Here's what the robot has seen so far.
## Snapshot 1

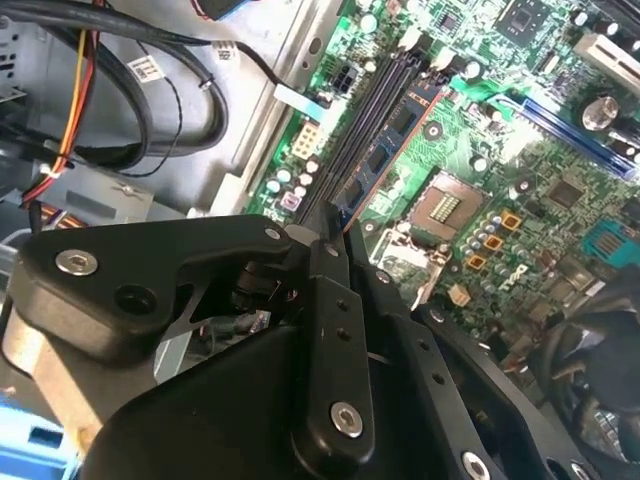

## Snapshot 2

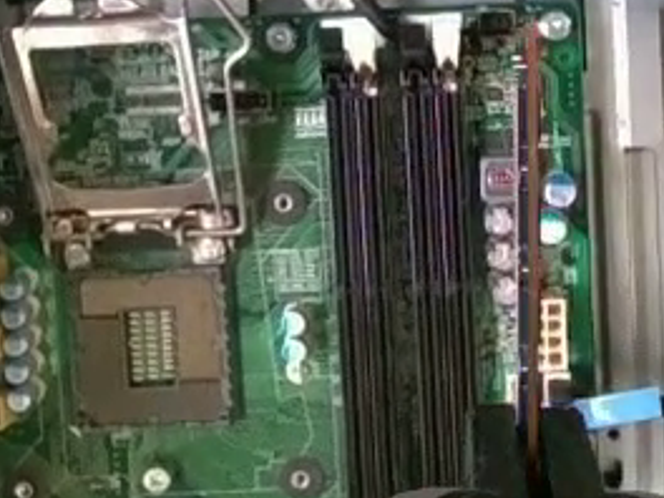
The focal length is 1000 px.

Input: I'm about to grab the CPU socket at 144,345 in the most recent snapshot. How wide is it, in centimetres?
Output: 3.9 centimeters
